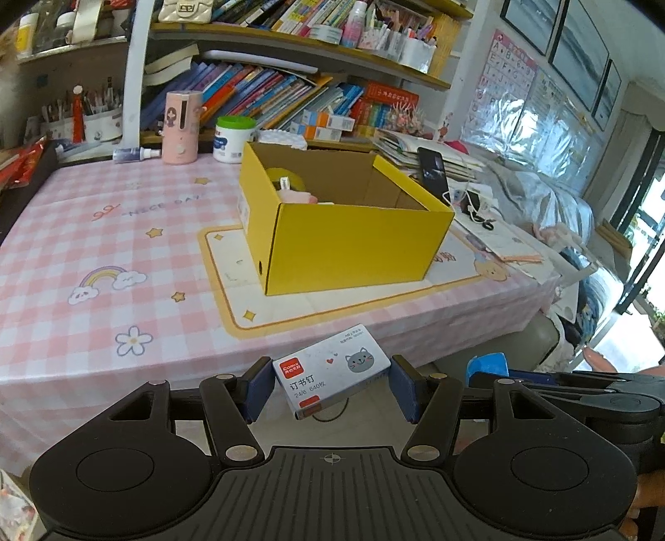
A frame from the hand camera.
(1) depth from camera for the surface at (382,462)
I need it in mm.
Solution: 57 millimeters
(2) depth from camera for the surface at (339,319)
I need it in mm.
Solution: 343 millimeters
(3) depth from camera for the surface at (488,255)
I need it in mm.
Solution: 588 millimeters
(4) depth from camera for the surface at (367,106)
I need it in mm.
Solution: 856 millimeters
